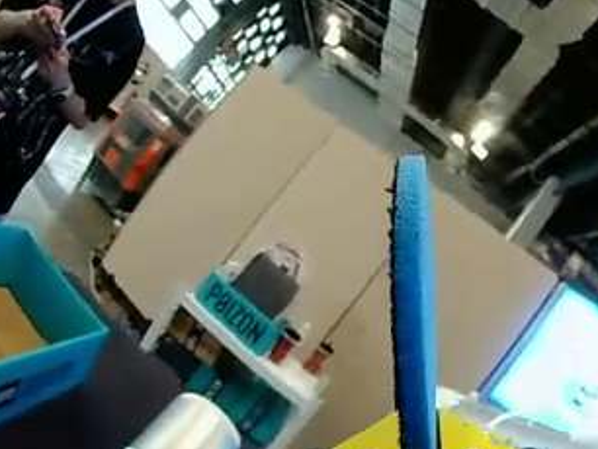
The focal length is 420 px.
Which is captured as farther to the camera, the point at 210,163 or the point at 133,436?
the point at 210,163

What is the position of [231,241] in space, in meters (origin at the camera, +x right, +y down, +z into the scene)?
(-0.407, 0.093, 2.452)

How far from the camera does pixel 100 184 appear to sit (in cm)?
407.5

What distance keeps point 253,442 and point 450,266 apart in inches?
52.10

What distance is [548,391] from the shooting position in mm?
1473

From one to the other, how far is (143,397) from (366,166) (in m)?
1.824

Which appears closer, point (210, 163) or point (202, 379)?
point (202, 379)

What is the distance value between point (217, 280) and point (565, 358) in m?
1.590

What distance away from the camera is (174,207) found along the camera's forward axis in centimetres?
261.4

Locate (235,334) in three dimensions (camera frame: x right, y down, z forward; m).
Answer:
(-0.289, 0.460, 1.728)

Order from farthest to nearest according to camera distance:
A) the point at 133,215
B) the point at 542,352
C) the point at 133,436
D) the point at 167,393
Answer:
the point at 133,215
the point at 542,352
the point at 167,393
the point at 133,436

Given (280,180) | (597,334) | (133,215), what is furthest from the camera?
(133,215)

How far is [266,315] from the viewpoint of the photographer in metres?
1.763

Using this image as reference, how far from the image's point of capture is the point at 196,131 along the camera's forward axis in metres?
2.697

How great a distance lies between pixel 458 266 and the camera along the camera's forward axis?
78.94 inches

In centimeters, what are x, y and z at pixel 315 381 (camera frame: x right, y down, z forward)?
(5.2, 74.0, 187.4)

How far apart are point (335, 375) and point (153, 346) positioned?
952 millimetres

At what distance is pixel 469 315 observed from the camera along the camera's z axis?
193.0 centimetres

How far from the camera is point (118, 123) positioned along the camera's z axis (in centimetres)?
404.4

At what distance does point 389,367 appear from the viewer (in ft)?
6.594

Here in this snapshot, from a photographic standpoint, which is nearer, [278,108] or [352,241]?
[352,241]

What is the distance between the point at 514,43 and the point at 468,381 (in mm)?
5279

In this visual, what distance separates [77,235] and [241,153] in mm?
1680
